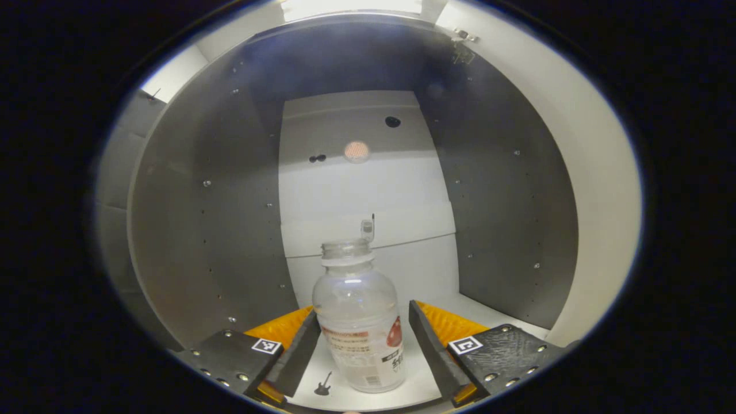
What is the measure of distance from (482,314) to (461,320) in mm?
247

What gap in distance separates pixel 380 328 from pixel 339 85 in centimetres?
58.1

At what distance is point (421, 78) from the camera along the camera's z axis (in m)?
0.36

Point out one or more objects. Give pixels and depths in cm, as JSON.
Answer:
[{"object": "dark-walled cabinet", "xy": [230, 190], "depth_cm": 20.7}]

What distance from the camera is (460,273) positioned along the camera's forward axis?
1.210ft

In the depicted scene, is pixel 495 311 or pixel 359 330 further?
pixel 495 311

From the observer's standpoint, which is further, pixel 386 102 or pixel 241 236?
pixel 386 102

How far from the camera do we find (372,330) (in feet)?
0.36

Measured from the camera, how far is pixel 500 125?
0.19 m

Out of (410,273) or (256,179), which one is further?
(410,273)

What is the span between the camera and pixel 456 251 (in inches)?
15.52

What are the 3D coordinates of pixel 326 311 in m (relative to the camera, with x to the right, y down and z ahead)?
(-0.028, 0.085, 0.113)

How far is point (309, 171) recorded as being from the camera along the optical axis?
417mm

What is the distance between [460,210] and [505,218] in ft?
0.43

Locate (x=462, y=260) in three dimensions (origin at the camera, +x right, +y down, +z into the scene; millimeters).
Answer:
(220, 132, 365)

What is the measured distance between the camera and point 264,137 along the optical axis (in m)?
0.32

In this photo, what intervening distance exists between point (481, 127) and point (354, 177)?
29.4 cm

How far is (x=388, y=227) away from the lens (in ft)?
1.33
